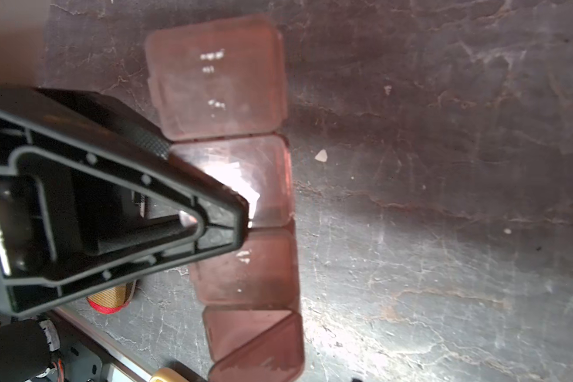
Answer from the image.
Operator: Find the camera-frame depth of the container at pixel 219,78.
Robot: 86 mm.
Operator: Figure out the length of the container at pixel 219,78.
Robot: 41 mm.
